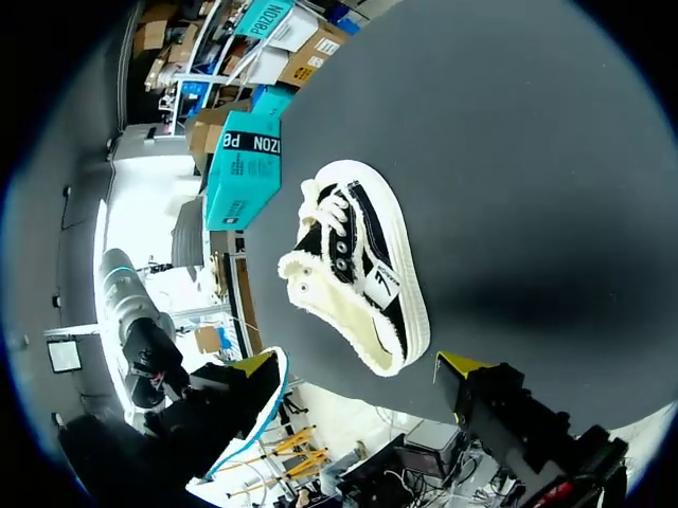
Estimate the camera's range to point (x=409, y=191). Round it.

23 cm, roughly.

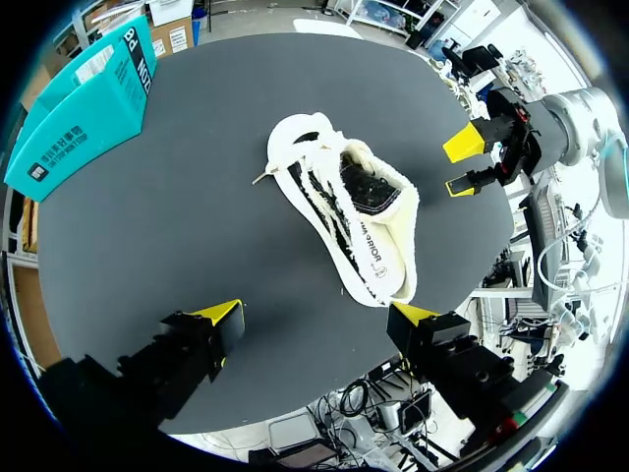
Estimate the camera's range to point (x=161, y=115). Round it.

22 cm, roughly.

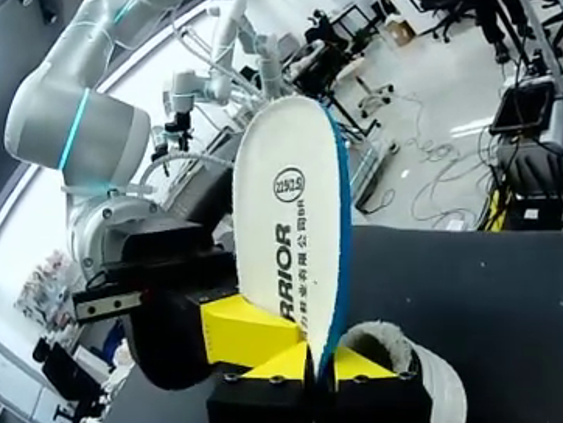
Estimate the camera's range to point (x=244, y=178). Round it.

13 cm, roughly.

